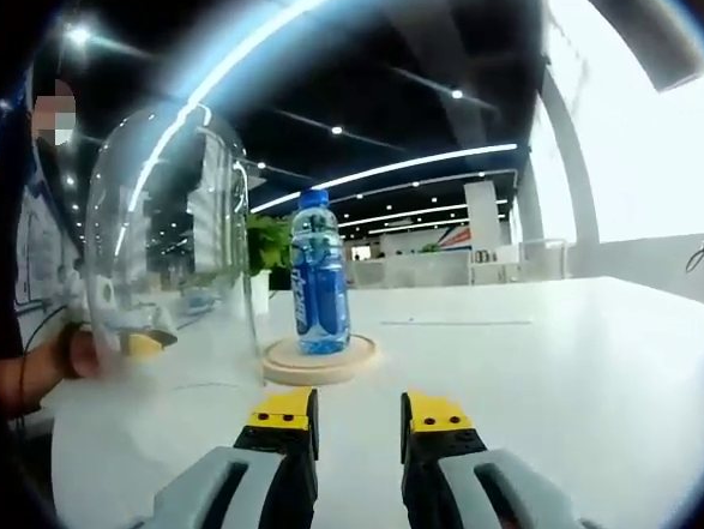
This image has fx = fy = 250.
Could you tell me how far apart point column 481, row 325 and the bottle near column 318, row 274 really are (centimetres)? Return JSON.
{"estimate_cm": 29.8}
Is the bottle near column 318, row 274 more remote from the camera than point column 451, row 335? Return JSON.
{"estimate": false}
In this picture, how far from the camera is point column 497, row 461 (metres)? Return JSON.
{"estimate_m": 0.044}
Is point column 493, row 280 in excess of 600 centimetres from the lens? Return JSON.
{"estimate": false}
